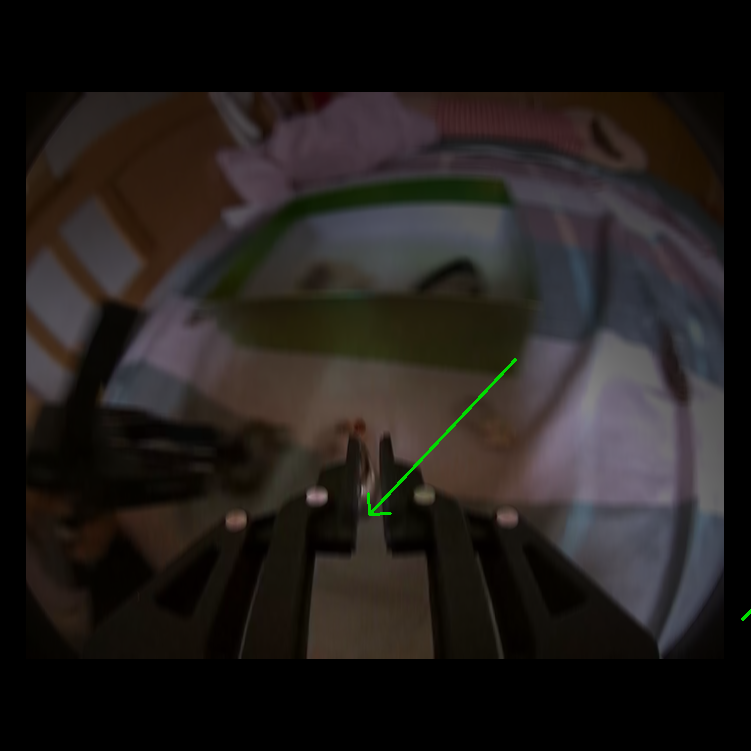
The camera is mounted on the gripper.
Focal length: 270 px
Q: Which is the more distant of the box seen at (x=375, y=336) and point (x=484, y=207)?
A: Probably point (x=484, y=207).
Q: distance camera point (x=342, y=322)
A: Roughly 176 millimeters.
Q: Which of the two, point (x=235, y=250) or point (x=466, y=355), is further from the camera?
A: That would be point (x=235, y=250).
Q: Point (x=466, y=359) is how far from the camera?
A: Looks like 173 millimeters.
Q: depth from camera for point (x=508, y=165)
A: That's 387 millimeters.
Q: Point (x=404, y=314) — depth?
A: Looks like 153 millimeters.
